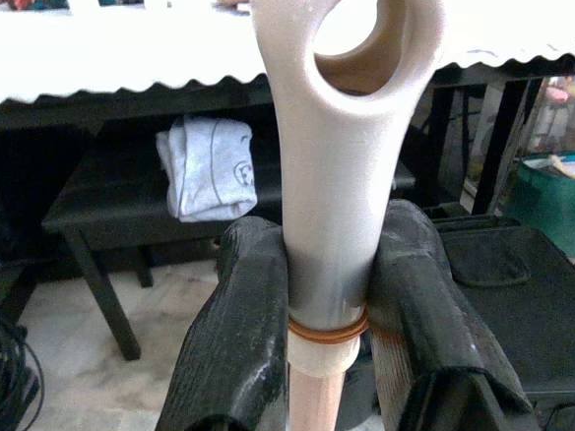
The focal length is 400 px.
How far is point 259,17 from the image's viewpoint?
5.9cm

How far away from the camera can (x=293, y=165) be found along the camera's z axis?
0.232ft

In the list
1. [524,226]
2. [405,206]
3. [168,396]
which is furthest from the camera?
[524,226]

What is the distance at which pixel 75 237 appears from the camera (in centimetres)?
73.1

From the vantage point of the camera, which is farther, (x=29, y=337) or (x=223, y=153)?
(x=29, y=337)

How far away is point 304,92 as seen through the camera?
0.06 meters

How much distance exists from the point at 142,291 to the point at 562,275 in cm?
106.0

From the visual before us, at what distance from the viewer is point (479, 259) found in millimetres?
888

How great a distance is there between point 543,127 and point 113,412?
149.3cm

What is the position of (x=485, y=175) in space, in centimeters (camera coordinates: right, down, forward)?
(52.0, -10.5, 101.7)

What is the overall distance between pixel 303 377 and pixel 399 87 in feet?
0.30

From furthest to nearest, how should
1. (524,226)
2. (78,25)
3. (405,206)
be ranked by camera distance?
(524,226), (78,25), (405,206)

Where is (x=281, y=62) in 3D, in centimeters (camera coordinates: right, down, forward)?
(-0.1, -2.3, 6.0)

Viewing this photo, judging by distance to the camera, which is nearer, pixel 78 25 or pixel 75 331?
pixel 78 25

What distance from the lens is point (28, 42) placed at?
23.42 inches

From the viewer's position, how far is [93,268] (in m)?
0.79

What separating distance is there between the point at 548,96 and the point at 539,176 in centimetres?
24.3

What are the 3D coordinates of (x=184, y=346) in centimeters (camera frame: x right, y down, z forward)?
(-1.7, 2.1, 6.5)

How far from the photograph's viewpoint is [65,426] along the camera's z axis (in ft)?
2.78

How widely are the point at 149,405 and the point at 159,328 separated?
0.21m

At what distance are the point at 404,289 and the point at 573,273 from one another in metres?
0.96

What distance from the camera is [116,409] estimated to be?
87.1 cm

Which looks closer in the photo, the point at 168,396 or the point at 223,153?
the point at 168,396
